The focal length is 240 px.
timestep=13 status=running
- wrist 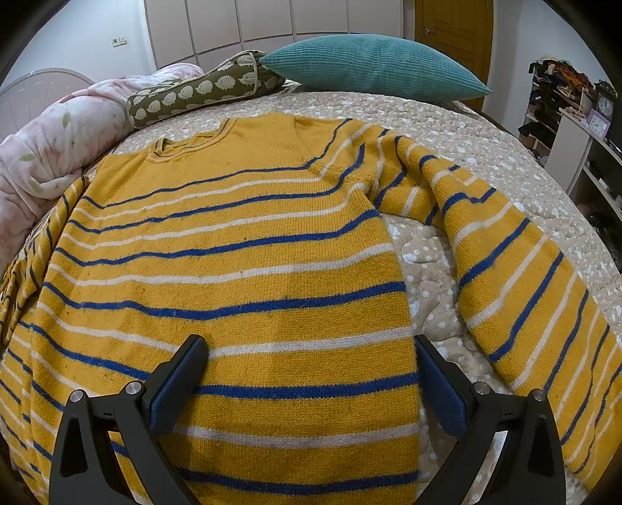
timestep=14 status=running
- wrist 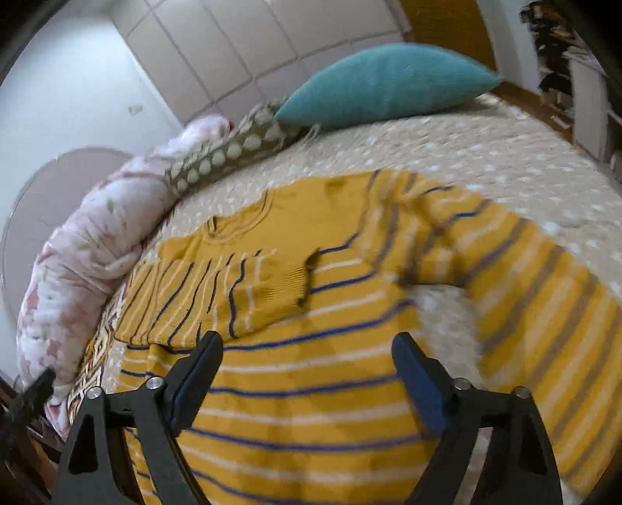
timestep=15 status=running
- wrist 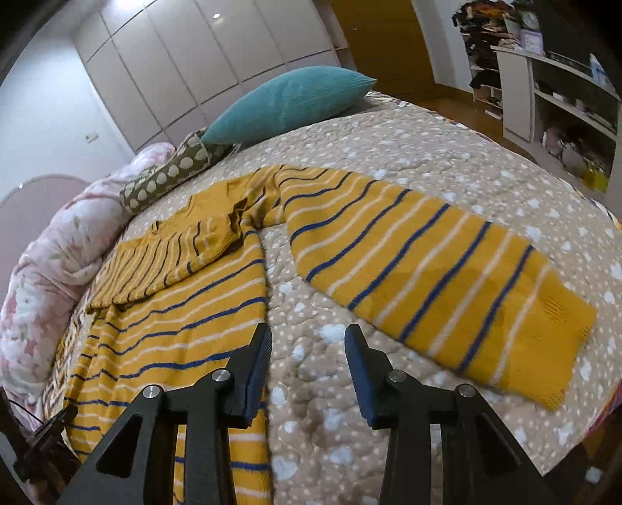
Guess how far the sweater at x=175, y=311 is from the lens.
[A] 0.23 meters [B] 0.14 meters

A

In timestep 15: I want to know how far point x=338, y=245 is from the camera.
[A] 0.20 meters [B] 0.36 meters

A

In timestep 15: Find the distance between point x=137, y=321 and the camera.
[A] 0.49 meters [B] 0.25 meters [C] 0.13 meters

B

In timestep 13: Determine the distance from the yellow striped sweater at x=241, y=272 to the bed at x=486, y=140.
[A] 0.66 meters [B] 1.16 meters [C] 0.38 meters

C

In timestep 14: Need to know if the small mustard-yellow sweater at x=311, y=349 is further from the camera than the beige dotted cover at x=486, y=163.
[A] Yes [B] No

B

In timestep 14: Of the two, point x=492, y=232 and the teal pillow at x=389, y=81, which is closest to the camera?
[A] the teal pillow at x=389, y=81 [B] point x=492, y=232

B

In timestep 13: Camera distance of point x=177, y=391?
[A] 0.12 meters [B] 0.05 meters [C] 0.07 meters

C

